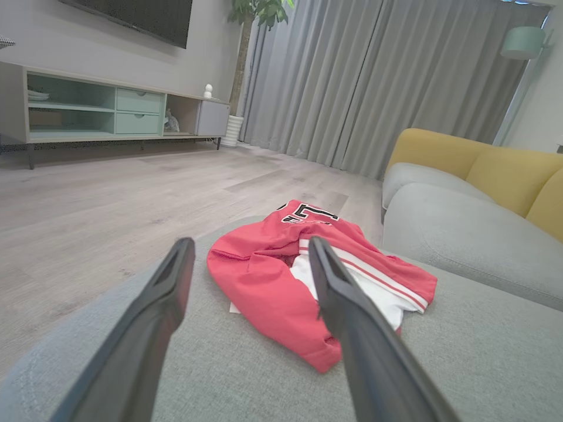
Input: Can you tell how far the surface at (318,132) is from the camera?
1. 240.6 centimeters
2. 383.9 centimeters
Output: 2
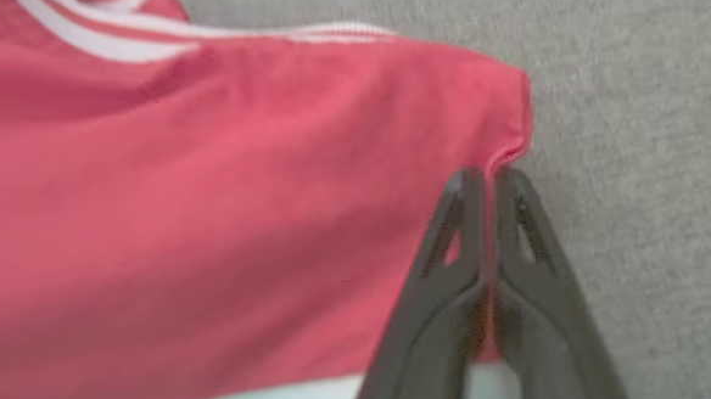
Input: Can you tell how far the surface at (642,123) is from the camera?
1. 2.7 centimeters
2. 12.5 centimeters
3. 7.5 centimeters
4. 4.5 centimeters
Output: 2
